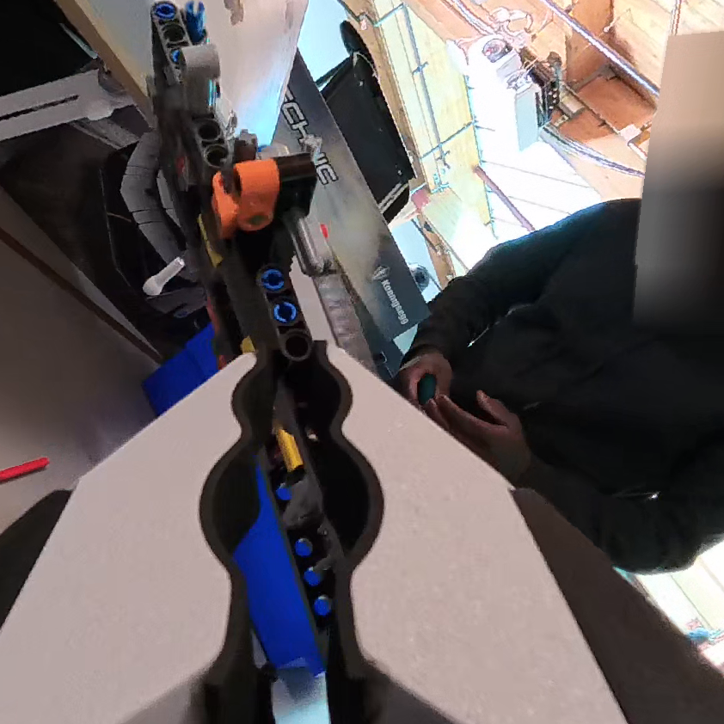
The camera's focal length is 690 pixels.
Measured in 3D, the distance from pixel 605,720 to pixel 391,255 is 68.4 centimeters.
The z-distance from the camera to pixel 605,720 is 6.5 centimeters.
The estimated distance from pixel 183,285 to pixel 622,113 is 513.4 centimeters.
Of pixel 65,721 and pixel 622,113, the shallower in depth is pixel 65,721.
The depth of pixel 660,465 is 87.5 centimeters.
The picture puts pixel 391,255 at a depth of 73.5 centimeters.
